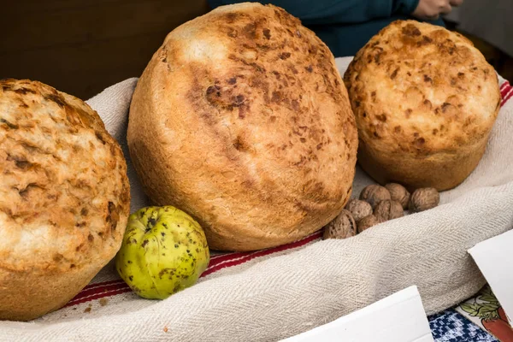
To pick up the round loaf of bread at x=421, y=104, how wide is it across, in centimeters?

around 20 centimeters

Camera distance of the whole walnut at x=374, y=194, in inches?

around 41 inches

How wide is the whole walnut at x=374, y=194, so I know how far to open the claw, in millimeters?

around 35 millimeters

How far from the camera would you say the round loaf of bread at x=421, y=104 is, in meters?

around 1.02 meters

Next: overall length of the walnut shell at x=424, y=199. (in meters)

around 0.04 meters

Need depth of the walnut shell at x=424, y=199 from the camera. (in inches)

around 41 inches

